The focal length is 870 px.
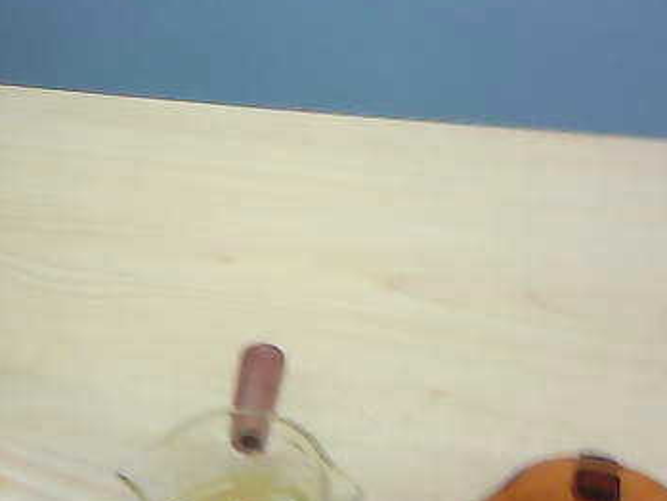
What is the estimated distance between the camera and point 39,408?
14.65 inches

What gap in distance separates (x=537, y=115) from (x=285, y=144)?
0.567ft

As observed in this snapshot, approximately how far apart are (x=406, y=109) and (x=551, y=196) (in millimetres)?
135

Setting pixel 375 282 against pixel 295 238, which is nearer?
pixel 375 282

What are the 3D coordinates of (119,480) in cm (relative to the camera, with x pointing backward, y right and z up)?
(-33.9, -8.5, -9.1)

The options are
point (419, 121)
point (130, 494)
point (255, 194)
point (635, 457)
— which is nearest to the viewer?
point (130, 494)

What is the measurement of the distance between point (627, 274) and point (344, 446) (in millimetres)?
194

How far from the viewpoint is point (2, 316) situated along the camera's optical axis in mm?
424

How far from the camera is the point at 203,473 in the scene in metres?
0.328

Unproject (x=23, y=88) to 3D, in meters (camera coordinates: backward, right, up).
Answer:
(-0.659, -0.241, 0.126)

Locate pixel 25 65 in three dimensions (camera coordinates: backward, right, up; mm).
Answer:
(-658, -239, 144)

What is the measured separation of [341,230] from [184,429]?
17.6 cm

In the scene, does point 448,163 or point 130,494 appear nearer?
point 130,494

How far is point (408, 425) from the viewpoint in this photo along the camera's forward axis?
371mm

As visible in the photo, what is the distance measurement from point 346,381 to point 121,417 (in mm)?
101

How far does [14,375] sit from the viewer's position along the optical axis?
39.0cm

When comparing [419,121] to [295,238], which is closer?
[295,238]

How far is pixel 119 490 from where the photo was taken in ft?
1.102

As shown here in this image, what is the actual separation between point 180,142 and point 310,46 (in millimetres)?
113

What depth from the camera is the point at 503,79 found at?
598 millimetres

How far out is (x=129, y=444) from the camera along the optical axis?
0.356m

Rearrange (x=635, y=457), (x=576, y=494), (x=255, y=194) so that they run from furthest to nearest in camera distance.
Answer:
1. (x=255, y=194)
2. (x=635, y=457)
3. (x=576, y=494)

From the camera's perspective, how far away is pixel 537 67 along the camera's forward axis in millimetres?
590
